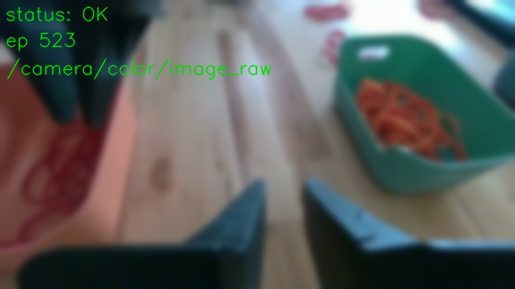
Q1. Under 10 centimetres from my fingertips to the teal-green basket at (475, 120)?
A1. No.

